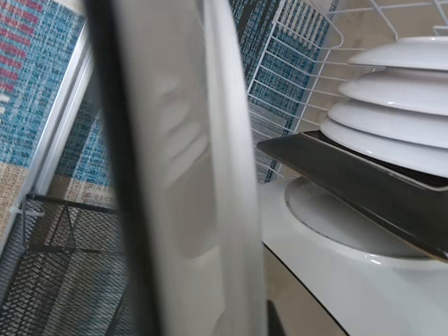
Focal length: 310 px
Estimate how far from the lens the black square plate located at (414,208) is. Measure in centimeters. 18.4 cm or so.
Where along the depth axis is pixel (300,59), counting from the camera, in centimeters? Approximately 60.5 cm.
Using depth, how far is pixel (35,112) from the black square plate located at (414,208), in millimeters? About 466 mm.
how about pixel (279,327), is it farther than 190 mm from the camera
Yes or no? no
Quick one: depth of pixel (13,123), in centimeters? Approximately 43.5 cm.
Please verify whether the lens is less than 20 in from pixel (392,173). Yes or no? yes
